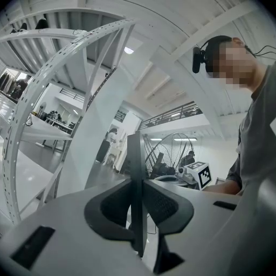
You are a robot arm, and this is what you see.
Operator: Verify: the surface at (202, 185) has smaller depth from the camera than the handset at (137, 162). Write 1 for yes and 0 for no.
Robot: 0
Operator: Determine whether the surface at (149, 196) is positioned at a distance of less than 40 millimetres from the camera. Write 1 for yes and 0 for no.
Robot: 0
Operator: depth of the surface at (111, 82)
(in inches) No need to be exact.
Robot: 24 inches
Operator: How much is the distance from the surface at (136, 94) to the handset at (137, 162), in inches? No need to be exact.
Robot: 230 inches
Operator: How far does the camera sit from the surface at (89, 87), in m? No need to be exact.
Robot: 0.48 metres
